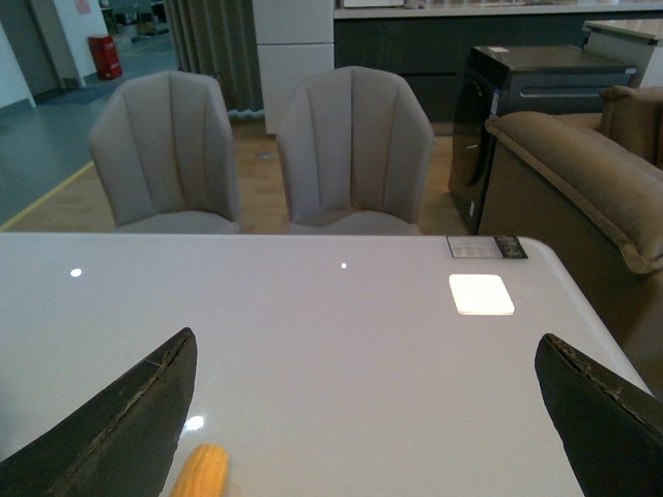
In terms of depth, which comes first from the camera: the spot at pixel (244,406) or the spot at pixel (633,234)?
1: the spot at pixel (633,234)
2: the spot at pixel (244,406)
2
The spot at pixel (626,410) closer than the spot at pixel (261,362)?
1: No
2: Yes
2
Next: the spot at pixel (514,254) or the spot at pixel (385,348), which is closer to the camera?
1: the spot at pixel (385,348)
2: the spot at pixel (514,254)
1
Give me the range from the camera to the spot at pixel (392,349).
1: 58.0 cm
2: 113.7 cm
1
